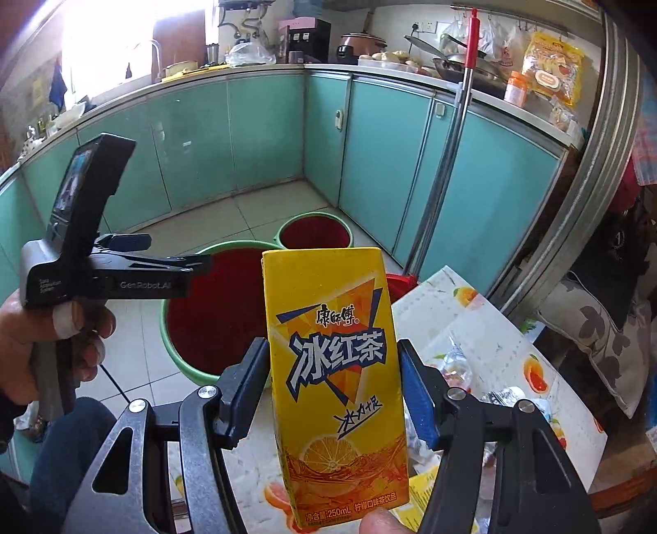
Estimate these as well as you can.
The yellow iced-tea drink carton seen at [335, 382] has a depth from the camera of 9.8cm.
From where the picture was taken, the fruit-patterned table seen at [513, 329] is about 34.8cm away.
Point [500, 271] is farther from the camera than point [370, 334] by 51.5cm.
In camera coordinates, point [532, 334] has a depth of 53.1cm.
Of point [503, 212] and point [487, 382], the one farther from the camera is point [503, 212].
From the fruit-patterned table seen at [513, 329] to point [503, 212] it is 36.6cm.
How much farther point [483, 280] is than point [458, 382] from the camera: 42.7cm.
